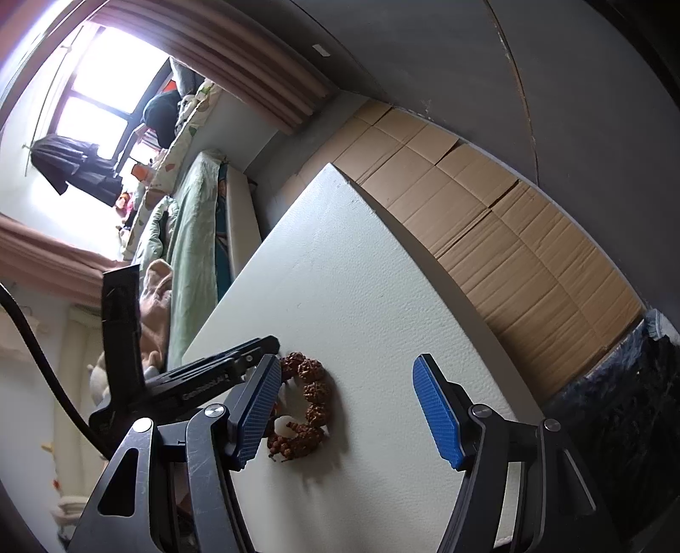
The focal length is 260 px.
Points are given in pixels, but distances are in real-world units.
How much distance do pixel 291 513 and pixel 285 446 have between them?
80 millimetres

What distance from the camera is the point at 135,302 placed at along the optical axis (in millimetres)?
126

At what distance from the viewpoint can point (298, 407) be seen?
202 mm

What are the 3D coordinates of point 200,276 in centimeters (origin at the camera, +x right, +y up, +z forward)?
(-38.4, 4.5, 62.9)

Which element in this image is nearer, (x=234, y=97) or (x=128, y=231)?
(x=234, y=97)

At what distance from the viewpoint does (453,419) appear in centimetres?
7.4

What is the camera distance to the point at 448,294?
0.168 meters

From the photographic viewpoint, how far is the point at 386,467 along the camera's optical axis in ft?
0.453

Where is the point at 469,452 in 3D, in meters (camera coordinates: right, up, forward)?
(0.039, -0.049, 0.063)

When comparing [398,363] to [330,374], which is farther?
[330,374]

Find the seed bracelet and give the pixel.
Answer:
(310, 408)

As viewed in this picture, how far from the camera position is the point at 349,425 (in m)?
0.166

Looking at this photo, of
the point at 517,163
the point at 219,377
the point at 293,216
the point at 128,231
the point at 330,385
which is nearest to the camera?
the point at 219,377

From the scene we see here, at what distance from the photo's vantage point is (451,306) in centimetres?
14.8

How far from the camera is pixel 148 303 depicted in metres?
0.556

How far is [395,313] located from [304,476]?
0.153 m

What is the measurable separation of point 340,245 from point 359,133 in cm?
103.0

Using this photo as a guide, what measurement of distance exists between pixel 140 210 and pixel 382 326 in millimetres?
1989
